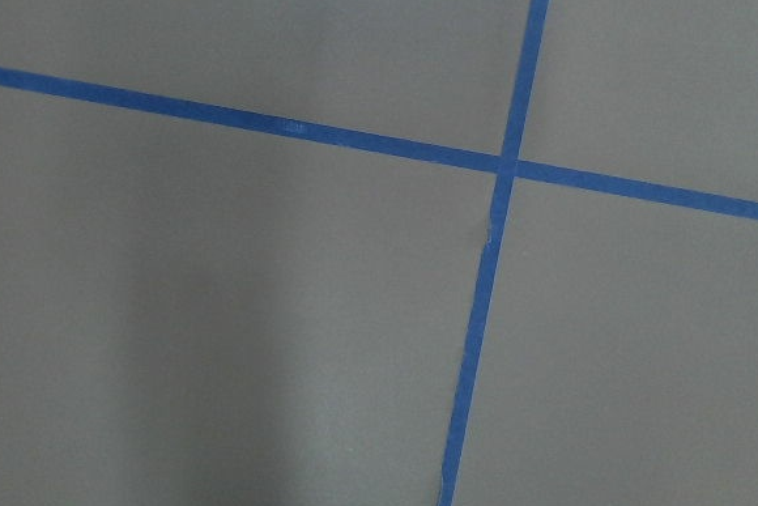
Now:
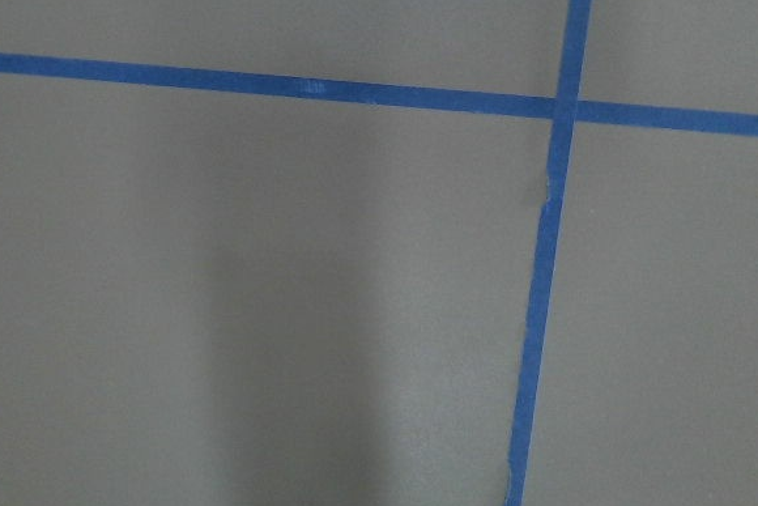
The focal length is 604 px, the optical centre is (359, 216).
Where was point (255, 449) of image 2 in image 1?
[209, 455]
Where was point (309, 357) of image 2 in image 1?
[268, 370]
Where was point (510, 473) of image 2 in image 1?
[441, 483]
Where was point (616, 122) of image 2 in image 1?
[547, 180]
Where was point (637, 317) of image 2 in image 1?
[556, 346]
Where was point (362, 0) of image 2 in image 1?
[344, 57]
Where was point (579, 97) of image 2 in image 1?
[519, 157]
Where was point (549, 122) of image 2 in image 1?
[493, 176]
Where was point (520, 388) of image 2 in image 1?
[455, 406]
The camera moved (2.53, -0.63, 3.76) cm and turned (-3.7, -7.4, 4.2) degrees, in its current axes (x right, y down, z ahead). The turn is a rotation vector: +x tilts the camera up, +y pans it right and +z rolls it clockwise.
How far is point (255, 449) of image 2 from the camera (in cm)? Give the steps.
In image 1: (209, 455)
Lens distortion: small
Without the rotation = (209, 455) rotated by (3.7, 7.4, -4.2) degrees = (308, 413)
Parallax in x = 308 - 255 = 53 px
Pixels from centre = 308 - 359 = -51 px
Depth = (focal length · move right - pixels from centre · move ahead) / parallax = (604 · 2.53 - (-51) · 3.76) / 53 = (1528.12 - (-191.76)) / 53 = 1719.88 / 53 = 32.5 cm
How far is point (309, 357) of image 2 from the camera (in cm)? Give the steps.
In image 1: (268, 370)
Lens distortion: small
Without the rotation = (268, 370) rotated by (3.7, 7.4, -4.2) degrees = (357, 331)
Parallax in x = 357 - 309 = 48 px
Pixels from centre = 357 - 359 = -2 px
Depth = (focal length · move right - pixels from centre · move ahead) / parallax = (604 · 2.53 - (-2) · 3.76) / 48 = (1528.12 - (-7.52)) / 48 = 1535.64 / 48 = 32.0 cm
